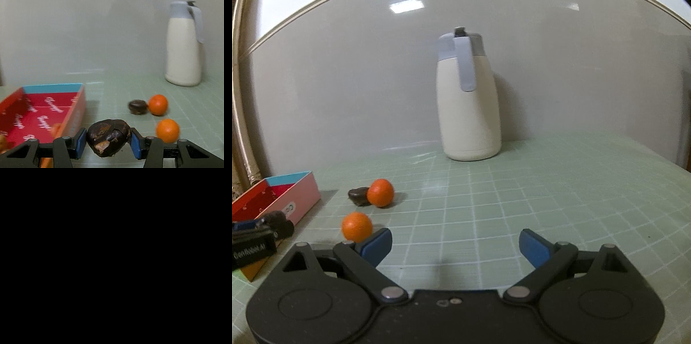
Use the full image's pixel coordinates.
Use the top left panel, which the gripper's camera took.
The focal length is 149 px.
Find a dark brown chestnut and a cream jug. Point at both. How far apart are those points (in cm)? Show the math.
Dark brown chestnut: pixel (109, 136), depth ≈ 12.2 cm
Cream jug: pixel (183, 45), depth ≈ 36.5 cm
Gap across the image ≈ 27.8 cm
Depth gap = 36.5 - 12.2 = 24.3 cm
Straight-line distance = sqrt(gap across the image^2 + depth gap^2) = sqrt(27.8^2 + 24.3^2) = 36.9 cm
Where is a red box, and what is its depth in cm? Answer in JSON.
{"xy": [38, 115], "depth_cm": 30.7}
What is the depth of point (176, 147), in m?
0.090
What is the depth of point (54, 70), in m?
0.558
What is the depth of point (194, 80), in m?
0.401
